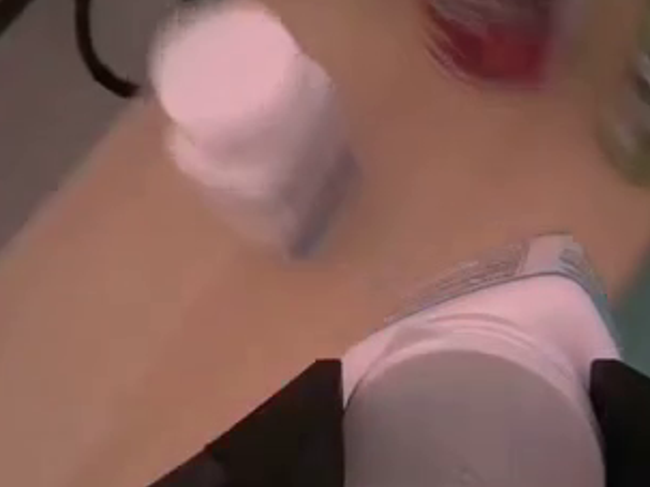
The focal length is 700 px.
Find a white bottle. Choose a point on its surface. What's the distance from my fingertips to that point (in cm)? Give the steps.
Where the fingertips would meet: at (471, 396), depth ≈ 11.0 cm
White bottle: at (245, 93), depth ≈ 17.9 cm
Ahead = object depth - fingertip depth = 17.9 - 11.0 = 6.9 cm
Right of the fingertips ≈ -5.2 cm
Down from the fingertips ≈ -6.6 cm
Straight-line distance = sqrt(ahead^2 + right^2 + down^2) = sqrt(6.9^2 + (-5.2)^2 + (-6.6)^2) = 10.9 cm
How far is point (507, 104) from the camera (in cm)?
26.2
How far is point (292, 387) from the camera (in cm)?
9.5
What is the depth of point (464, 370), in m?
0.09
